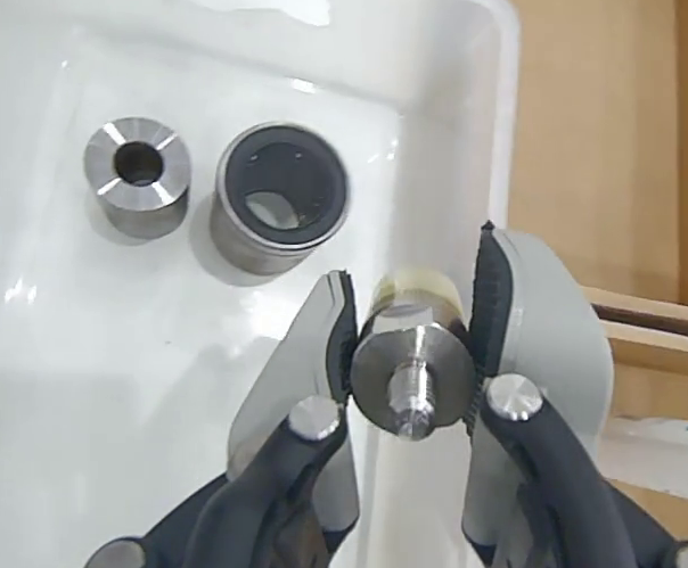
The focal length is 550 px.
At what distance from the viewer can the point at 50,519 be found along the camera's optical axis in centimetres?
24.9

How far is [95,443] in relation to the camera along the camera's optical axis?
257mm

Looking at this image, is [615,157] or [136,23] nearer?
[136,23]

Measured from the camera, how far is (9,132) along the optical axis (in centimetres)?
26.0

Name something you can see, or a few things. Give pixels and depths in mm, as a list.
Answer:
- tray [499,27]: 225 mm
- metal bushing [137,175]: 239 mm
- dark-bored sleeve [283,197]: 252 mm

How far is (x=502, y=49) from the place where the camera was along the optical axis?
225 mm

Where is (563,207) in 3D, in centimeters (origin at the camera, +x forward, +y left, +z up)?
(33.4, -13.8, 4.9)

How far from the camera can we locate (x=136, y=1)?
26.2 centimetres

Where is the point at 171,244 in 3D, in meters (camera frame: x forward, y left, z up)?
(0.275, 0.082, 0.019)

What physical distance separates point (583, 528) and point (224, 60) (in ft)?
0.933

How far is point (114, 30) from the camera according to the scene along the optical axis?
27.9cm

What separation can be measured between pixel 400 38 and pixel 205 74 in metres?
0.102

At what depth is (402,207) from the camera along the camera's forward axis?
0.302 m

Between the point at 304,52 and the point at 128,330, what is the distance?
6.24 inches

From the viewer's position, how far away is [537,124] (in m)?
0.337

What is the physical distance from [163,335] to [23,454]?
7.2cm

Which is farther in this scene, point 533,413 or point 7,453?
point 7,453

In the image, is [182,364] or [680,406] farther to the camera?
[680,406]
